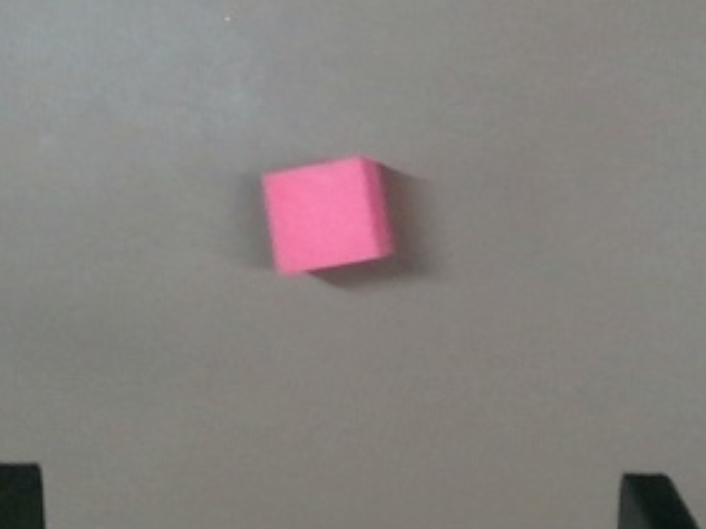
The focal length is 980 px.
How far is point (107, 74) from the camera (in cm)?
64.9
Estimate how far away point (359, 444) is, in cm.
60.9
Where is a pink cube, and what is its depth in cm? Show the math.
Location: (326, 207)
Endpoints: (271, 224), (385, 205)
Span in pixels = √((385 - 271)² + (224 - 205)²) = 116 px
Actual span ≈ 6.7 cm
Depth = focal length × actual span / span in pixels = 980 × 6.7 / 116 = 56.6 cm
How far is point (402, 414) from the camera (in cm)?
60.6
